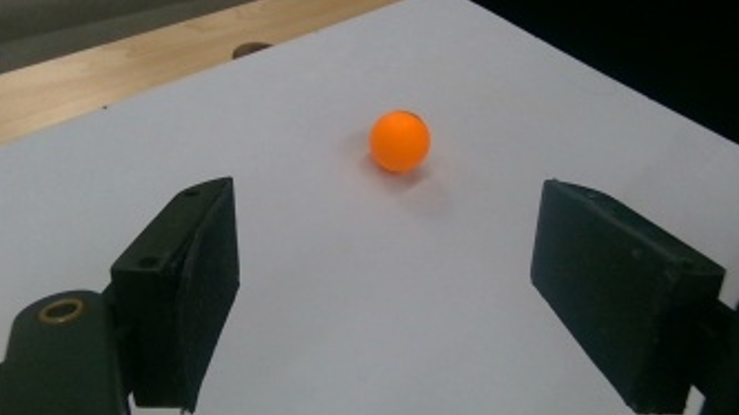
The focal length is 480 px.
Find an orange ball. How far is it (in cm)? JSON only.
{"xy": [400, 138], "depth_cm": 30.9}
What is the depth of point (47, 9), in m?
1.63
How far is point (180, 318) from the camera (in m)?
0.07
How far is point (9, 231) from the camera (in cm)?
25.8
